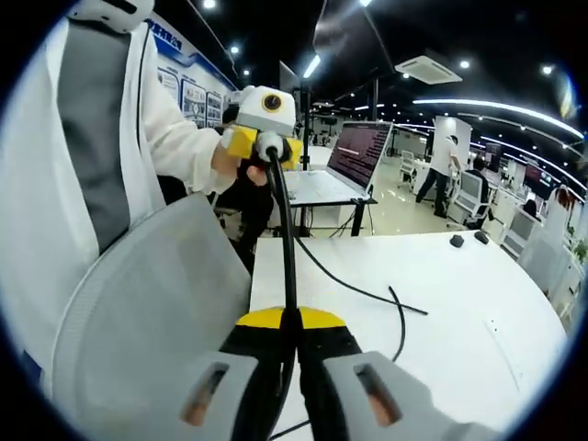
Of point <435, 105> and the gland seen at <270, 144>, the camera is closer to the gland seen at <270, 144>.
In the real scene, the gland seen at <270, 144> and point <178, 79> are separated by 2.780 meters, point to point.
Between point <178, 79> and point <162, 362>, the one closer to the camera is point <162, 362>.
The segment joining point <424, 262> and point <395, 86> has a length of 5.039 meters.
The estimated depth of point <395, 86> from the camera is 3.453 meters.
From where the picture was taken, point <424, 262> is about 0.510 meters away.
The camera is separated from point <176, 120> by 0.299 meters.
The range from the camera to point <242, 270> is 0.425 meters.
